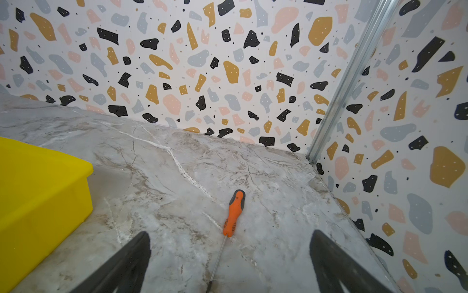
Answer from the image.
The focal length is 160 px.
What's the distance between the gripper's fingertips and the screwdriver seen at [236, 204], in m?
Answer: 0.191
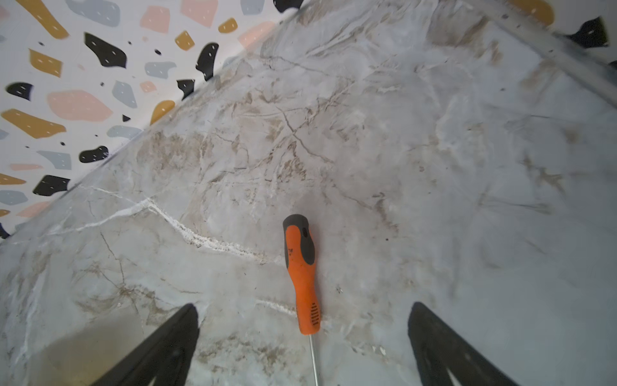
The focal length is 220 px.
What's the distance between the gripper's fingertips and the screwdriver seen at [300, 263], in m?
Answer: 0.073
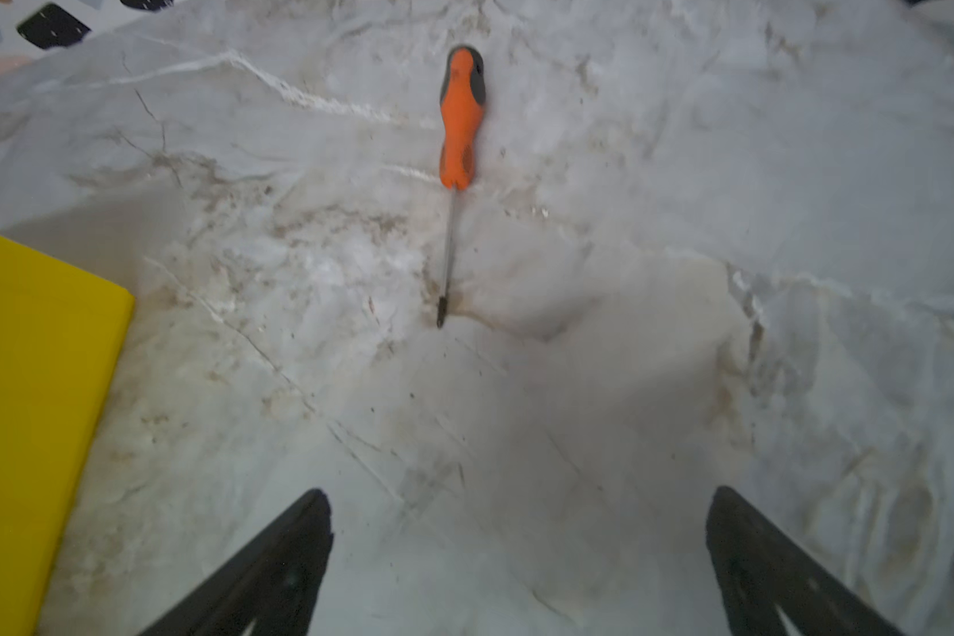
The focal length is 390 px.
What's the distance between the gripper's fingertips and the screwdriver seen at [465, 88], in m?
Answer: 0.198
